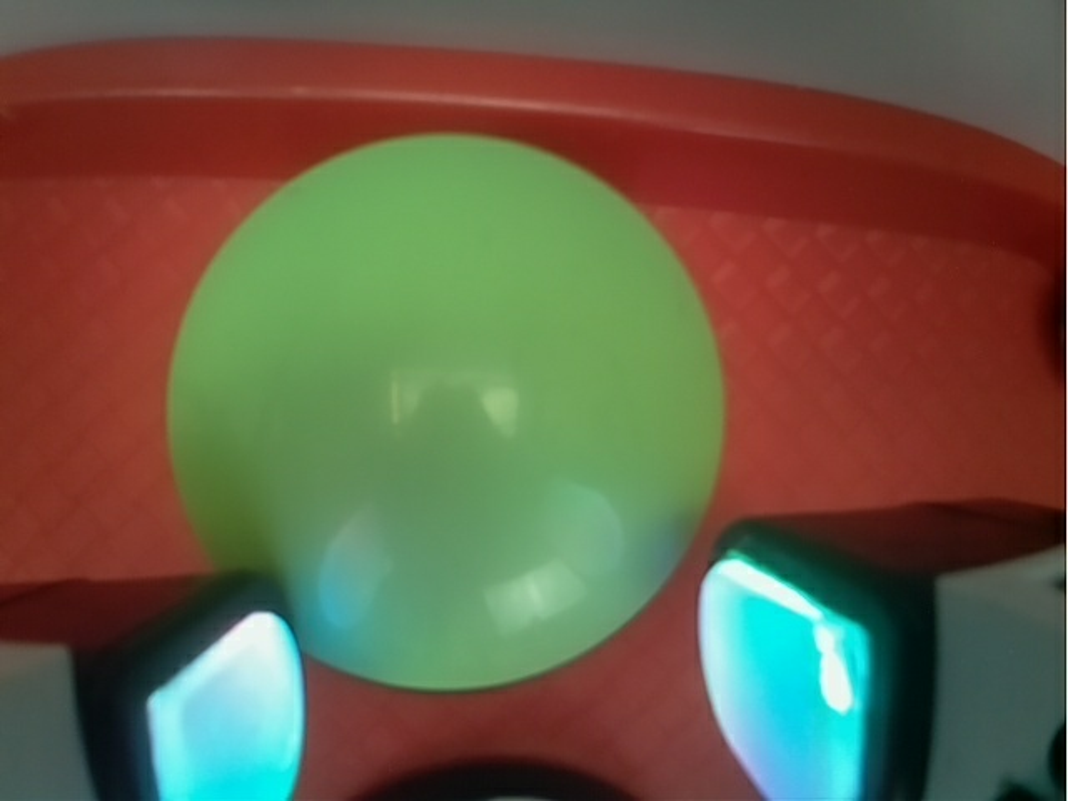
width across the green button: 6.9 centimeters
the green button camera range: 6.6 centimeters
